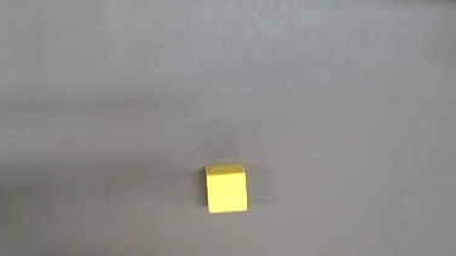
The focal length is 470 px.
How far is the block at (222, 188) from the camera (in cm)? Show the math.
Physical span ≈ 5.3 cm
Opposite edges: (205, 190), (247, 187)
Apparent span = √((247 − 205)² + (190 − 187)²) = 42 px
Depth = focal length × physical span / apparent span = 470 × 5.3 / 42 = 59.3 cm
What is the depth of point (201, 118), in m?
0.637
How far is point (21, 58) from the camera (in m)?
0.625
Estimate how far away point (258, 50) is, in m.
0.627
